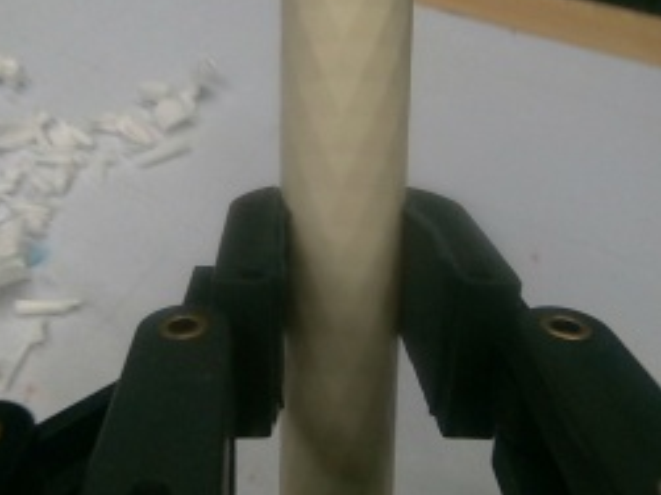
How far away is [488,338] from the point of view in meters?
0.079

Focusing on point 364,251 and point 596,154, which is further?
point 596,154

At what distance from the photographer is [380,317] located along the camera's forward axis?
0.314 ft

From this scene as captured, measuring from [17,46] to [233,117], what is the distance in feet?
0.506

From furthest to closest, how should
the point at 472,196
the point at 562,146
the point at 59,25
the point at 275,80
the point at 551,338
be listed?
the point at 59,25, the point at 275,80, the point at 562,146, the point at 472,196, the point at 551,338

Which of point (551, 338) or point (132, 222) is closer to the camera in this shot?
point (551, 338)

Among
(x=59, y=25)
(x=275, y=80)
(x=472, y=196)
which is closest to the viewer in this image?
(x=472, y=196)

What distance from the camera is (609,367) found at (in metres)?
0.067

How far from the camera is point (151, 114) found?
0.292 metres

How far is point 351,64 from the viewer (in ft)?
0.285

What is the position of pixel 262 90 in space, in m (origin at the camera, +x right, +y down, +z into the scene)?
(-0.038, -0.086, 0.306)

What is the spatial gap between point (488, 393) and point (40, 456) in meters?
0.057

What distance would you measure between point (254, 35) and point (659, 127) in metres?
0.227

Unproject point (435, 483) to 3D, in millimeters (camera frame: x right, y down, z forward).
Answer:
(33, 74, 186)

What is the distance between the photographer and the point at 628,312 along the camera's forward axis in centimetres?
22.8

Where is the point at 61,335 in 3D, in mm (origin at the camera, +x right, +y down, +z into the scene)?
(-101, 33, 211)

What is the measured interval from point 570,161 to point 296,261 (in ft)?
0.735

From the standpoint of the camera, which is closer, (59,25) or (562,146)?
(562,146)

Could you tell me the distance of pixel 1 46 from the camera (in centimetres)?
32.9

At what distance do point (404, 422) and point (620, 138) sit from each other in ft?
0.620

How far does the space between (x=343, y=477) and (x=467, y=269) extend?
0.146 ft

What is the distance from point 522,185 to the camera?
0.268 metres

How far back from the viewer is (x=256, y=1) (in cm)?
36.5
